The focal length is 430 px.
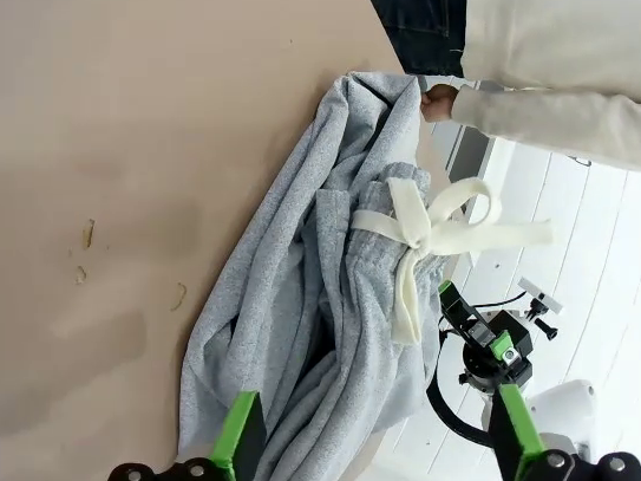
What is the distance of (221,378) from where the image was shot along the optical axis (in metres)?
0.19

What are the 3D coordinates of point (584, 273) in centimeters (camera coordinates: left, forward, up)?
(-109.0, 152.6, -13.1)

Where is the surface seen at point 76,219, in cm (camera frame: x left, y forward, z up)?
(7.5, 11.7, 0.7)

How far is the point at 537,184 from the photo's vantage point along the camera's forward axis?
1.63 metres

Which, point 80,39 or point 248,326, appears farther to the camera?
point 248,326

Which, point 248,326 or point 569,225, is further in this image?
point 569,225

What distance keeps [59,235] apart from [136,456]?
0.12 m

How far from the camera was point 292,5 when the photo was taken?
170 mm

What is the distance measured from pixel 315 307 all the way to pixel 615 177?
6.020 feet

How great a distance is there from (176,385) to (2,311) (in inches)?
4.03

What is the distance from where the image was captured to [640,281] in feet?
4.68

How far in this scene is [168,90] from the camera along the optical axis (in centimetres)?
13.3

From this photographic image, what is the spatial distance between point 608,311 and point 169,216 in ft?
6.03

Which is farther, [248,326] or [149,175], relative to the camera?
[248,326]

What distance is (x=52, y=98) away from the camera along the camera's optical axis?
0.10 meters

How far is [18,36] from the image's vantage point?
0.264 feet

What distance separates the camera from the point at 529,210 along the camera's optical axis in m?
1.63
